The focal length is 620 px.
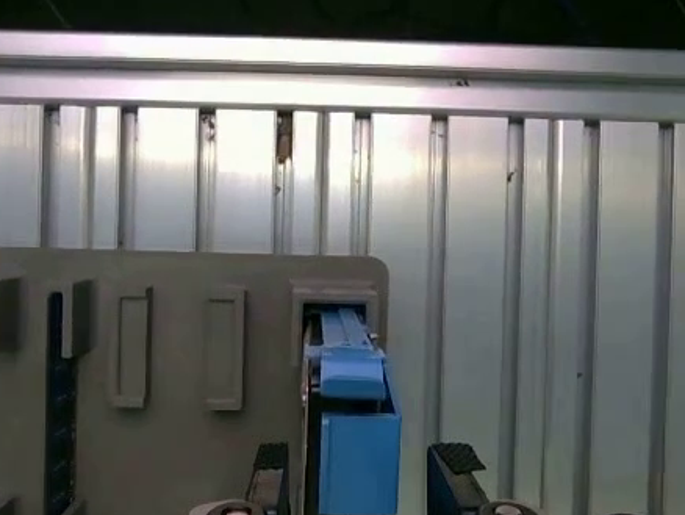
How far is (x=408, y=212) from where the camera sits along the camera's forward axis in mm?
321

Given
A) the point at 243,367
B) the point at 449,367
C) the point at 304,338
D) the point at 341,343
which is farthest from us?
the point at 449,367

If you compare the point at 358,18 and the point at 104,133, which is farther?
the point at 358,18

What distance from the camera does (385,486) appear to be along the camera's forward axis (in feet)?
0.534

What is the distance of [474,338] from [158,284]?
6.42 inches

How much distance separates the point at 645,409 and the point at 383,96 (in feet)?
0.700

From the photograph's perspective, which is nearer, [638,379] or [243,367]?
[243,367]

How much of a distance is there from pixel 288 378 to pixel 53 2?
1.069 meters

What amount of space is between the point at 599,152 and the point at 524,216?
5.2 centimetres

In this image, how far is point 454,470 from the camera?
0.142m

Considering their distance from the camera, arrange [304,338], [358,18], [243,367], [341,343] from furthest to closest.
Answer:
[358,18] > [243,367] > [304,338] > [341,343]

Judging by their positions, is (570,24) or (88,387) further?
(570,24)

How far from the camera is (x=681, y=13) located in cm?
114.5

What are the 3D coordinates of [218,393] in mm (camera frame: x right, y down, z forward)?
(-60, 66, 303)

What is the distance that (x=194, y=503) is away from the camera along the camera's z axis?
31.4 centimetres

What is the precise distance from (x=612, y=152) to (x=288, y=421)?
217 millimetres

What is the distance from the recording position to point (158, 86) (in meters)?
0.311

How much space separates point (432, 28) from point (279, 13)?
0.282 meters

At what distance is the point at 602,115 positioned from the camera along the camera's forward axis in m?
0.322

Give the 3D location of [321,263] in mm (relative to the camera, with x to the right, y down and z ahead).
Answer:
(-11, 3, 311)

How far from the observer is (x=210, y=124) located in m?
0.318

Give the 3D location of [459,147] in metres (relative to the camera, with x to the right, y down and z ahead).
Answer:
(0.060, -0.057, 0.321)

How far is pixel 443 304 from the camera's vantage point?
32.5 cm
